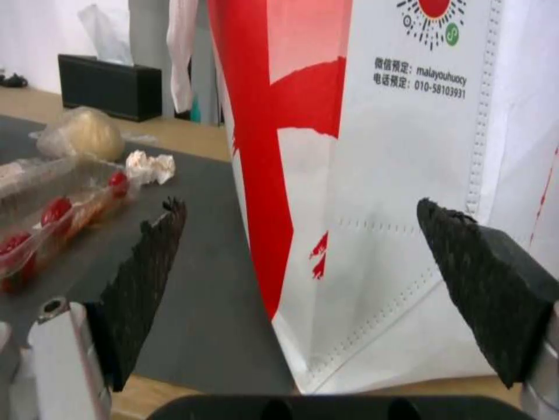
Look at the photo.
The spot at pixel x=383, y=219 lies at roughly 171 mm from the camera.
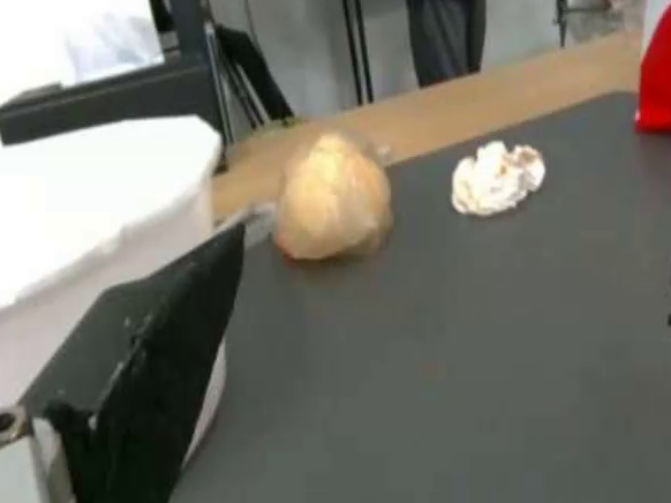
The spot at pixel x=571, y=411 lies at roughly 214 mm from the camera.
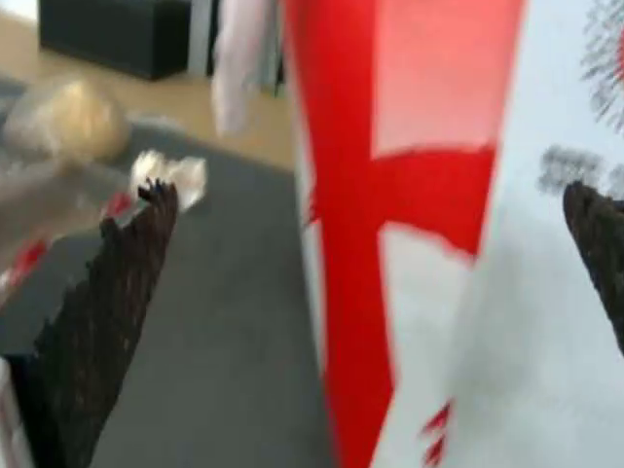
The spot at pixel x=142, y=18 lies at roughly 726 mm from the camera.
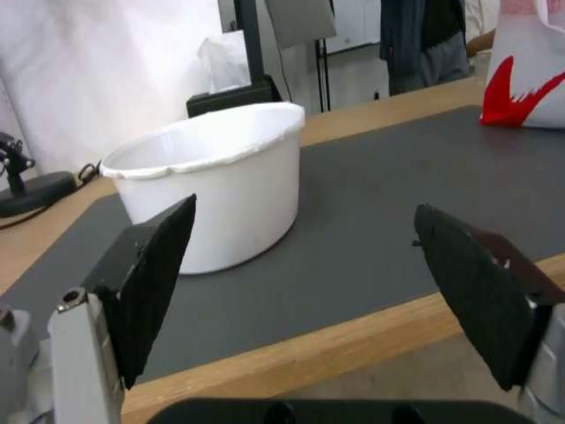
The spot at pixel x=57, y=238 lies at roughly 413 mm from the camera.
